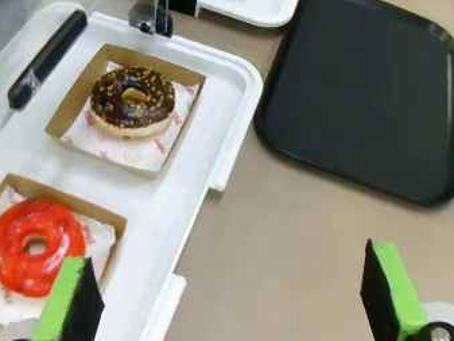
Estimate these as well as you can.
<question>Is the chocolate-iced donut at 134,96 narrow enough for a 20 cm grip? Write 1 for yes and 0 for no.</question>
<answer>1</answer>
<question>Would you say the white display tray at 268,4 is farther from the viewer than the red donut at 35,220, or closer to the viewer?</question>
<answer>farther</answer>
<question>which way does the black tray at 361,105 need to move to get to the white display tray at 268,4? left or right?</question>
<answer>left</answer>
